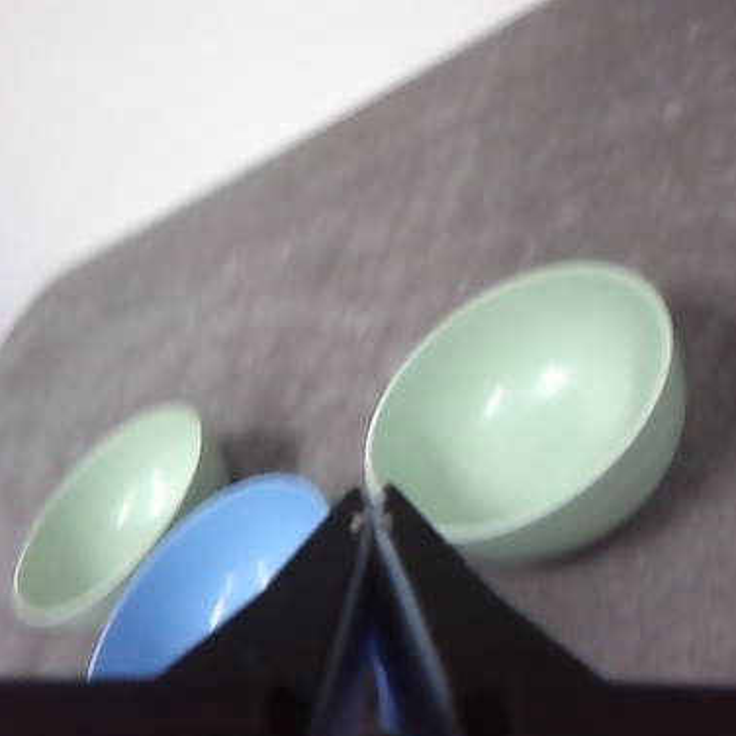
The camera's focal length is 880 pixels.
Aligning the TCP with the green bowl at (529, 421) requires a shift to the right.
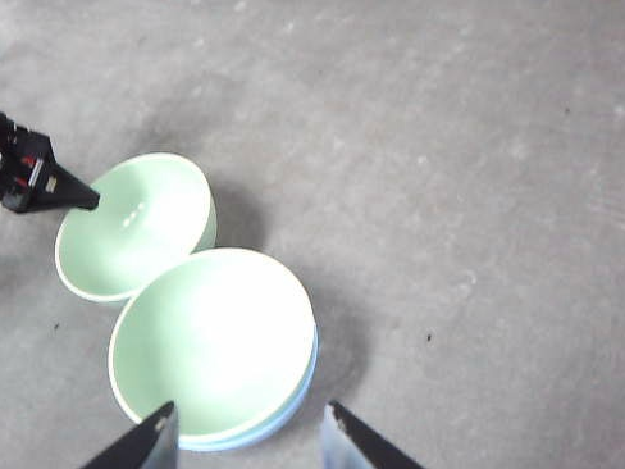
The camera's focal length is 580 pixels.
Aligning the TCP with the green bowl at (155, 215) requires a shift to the left.
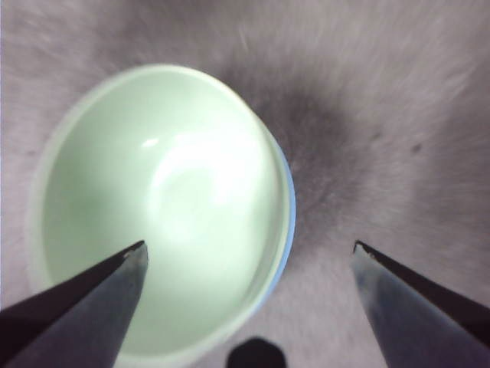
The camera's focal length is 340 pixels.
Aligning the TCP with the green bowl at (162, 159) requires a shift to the left.
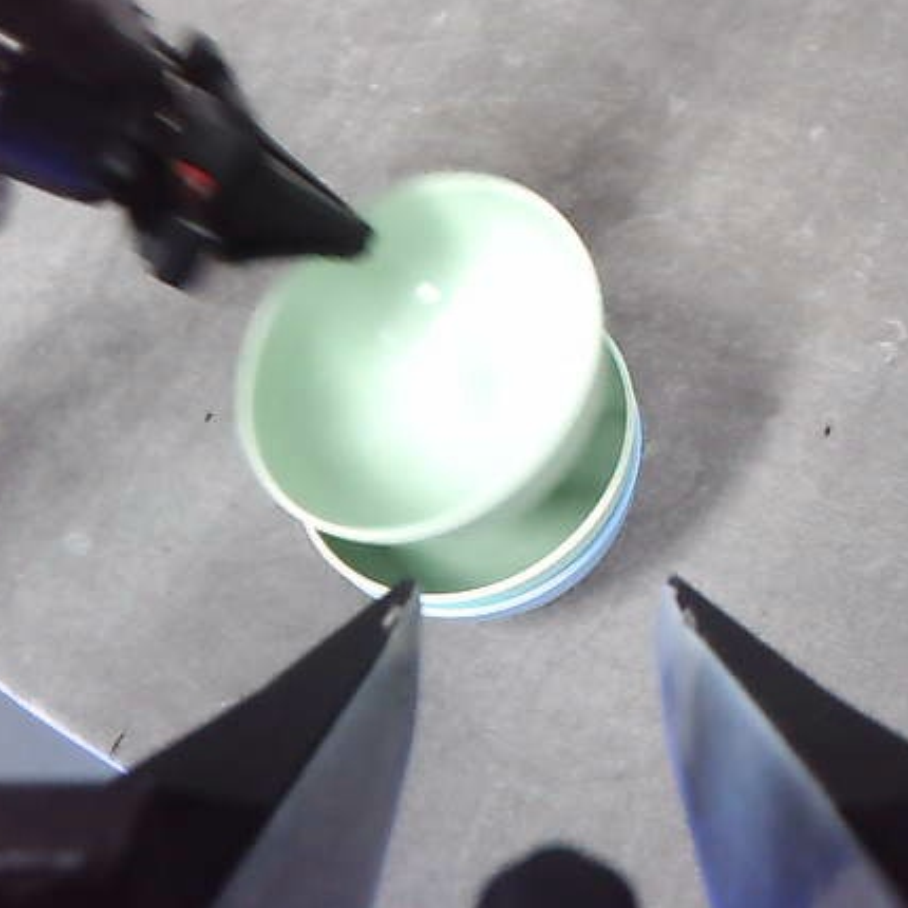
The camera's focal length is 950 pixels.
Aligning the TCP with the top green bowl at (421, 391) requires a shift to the left.
